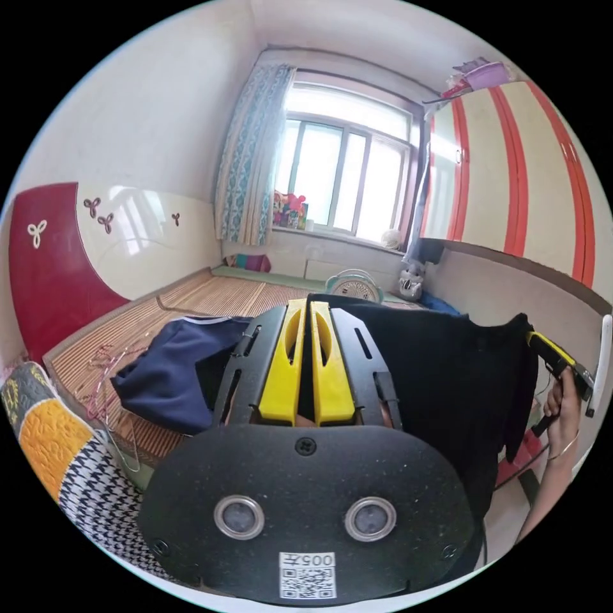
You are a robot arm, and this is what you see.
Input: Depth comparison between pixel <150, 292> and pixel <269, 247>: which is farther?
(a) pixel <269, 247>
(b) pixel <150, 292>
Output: a
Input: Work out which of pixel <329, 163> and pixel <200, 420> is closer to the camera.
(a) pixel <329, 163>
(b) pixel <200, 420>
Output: b
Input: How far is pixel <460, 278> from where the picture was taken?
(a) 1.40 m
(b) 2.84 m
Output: a
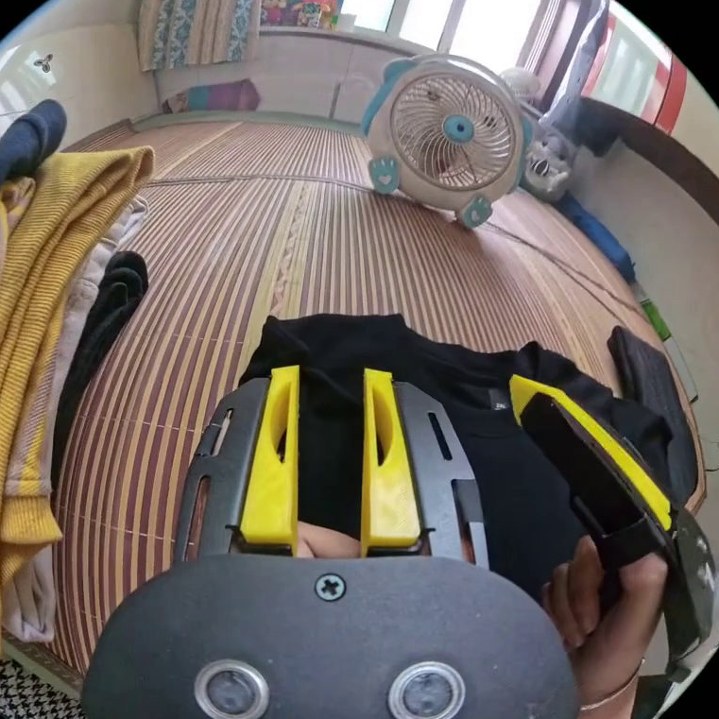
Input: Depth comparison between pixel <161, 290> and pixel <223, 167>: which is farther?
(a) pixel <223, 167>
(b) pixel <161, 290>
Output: a
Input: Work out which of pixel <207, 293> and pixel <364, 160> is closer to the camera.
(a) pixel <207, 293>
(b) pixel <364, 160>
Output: a
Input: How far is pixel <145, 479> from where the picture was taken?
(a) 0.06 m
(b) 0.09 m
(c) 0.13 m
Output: c
